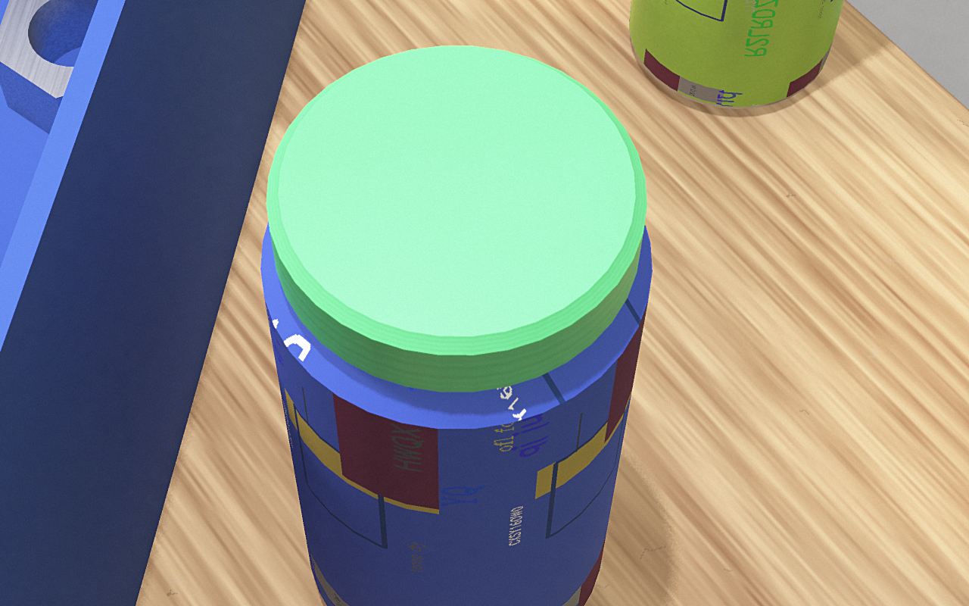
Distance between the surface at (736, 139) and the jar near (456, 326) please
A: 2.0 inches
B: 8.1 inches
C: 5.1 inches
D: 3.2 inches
B
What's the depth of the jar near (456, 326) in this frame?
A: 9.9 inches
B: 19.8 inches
A
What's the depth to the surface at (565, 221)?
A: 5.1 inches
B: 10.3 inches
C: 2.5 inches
B
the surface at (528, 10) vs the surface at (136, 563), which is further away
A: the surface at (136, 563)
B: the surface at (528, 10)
B
